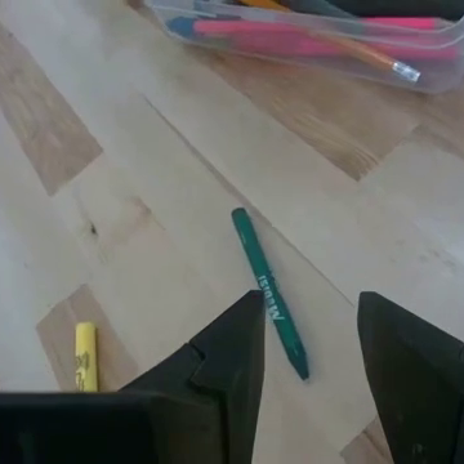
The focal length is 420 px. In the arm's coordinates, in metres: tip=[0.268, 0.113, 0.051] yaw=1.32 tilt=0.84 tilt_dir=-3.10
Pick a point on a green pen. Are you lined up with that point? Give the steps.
Green pen: pixel (279, 313)
Spot straight below the gripper: (354, 351)
Offset right in the image ≈ -0.031 m
Offset up in the image ≈ 0.017 m
Image right, in the arm's axes = (cos(yaw), sin(yaw)) = (cos(1.32), sin(1.32)) = (0.248, 0.969)
Image up, in the arm's axes = (-sin(yaw), cos(yaw)) = (-0.969, 0.248)
Move = offset right × image right + offset up × image up = -0.031 × (0.248, 0.969) + 0.017 × (-0.969, 0.248) = (-0.024, -0.026) m
Goal = tip + move = (0.268, 0.113) + (-0.024, -0.026) = (0.244, 0.087) m
Length of the move = √((-0.024)² + (-0.026)²) = 0.035 m
Lined up (within 0.02 m)? 0.035 ≥ 0.02, so no
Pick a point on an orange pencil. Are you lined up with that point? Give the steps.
Orange pencil: pixel (356, 49)
Spot straight below the gripper: (354, 351)
Offset right in the image ≈ 0.014 m
Offset up in the image ≈ 0.162 m
Image right, in the arm's axes = (cos(yaw), sin(yaw)) = (cos(1.32), sin(1.32)) = (0.248, 0.969)
Image up, in the arm's axes = (-sin(yaw), cos(yaw)) = (-0.969, 0.248)
Move = offset right × image right + offset up × image up = 0.014 × (0.248, 0.969) + 0.162 × (-0.969, 0.248) = (-0.154, 0.054) m
Goal = tip + move = (0.268, 0.113) + (-0.154, 0.054) = (0.114, 0.167) m
Length of the move = √((-0.154)² + 0.054²) = 0.163 m
Lined up (within 0.02 m)? 0.163 ≥ 0.02, so no
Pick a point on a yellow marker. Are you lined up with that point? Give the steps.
Yellow marker: pixel (87, 330)
Spot straight below the gripper: (354, 351)
Offset right in the image ≈ -0.132 m
Offset up in the image ≈ 0.016 m
Image right, in the arm's axes = (cos(yaw), sin(yaw)) = (cos(1.32), sin(1.32)) = (0.248, 0.969)
Image up, in the arm's axes = (-sin(yaw), cos(yaw)) = (-0.969, 0.248)
Move = offset right × image right + offset up × image up = -0.132 × (0.248, 0.969) + 0.016 × (-0.969, 0.248) = (-0.048, -0.124) m
Goal = tip + move = (0.268, 0.113) + (-0.048, -0.124) = (0.220, -0.011) m
Length of the move = √((-0.048)² + (-0.124)²) = 0.133 m
Lined up (within 0.02 m)? 0.133 ≥ 0.02, so no
